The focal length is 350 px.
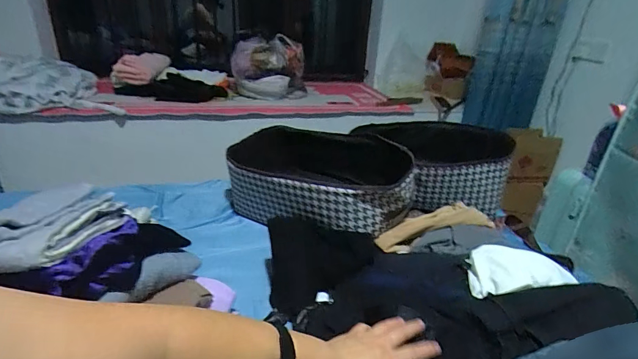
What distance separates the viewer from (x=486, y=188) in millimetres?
950

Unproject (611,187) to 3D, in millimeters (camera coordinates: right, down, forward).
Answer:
(1019, 27, 1230)

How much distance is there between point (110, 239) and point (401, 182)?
53.1cm

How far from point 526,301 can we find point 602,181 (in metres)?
1.01

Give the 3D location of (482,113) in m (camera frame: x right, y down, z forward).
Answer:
(0.905, -0.364, 1.955)

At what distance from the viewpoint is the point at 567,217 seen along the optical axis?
1.44 metres

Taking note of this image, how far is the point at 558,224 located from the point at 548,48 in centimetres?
87.8

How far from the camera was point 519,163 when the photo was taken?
1877 millimetres

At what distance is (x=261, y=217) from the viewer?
0.94m

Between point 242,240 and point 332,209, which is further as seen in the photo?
point 242,240

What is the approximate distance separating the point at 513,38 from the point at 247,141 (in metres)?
1.40

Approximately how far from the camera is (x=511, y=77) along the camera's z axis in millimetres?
1816

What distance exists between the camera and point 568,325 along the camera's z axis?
0.48m

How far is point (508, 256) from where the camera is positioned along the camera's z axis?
0.61 meters

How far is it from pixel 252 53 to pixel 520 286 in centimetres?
169.6

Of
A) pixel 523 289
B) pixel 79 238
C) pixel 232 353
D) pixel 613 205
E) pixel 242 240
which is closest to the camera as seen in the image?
pixel 232 353

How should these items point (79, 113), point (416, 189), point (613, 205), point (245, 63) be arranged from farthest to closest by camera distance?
point (245, 63) → point (79, 113) → point (613, 205) → point (416, 189)

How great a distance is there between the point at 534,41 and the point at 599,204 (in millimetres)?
861

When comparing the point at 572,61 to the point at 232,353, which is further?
the point at 572,61

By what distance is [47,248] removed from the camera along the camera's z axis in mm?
414

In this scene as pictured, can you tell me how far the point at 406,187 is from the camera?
0.75 metres

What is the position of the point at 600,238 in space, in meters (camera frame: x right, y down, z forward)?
(0.990, 0.207, 1.241)

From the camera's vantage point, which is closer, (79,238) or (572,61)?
(79,238)
